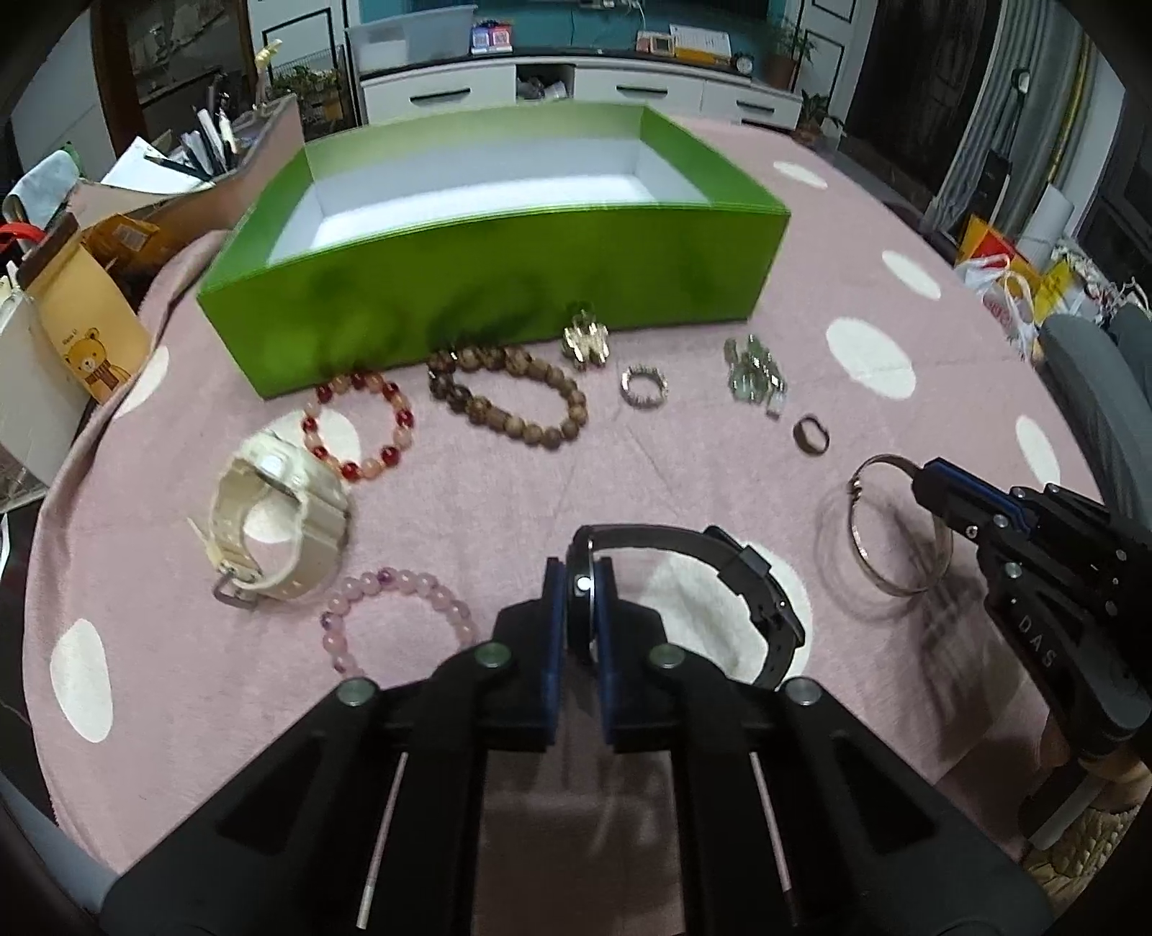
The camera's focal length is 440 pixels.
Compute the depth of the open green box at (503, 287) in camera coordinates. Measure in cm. It's about 18.0cm away.
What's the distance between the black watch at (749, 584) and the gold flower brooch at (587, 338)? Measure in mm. Roughly 131mm.
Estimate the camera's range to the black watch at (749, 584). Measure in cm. Around 12.5cm.
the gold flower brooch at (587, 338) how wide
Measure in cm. Around 2.5cm across.
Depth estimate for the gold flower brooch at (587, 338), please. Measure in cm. Depth: 20.2cm.
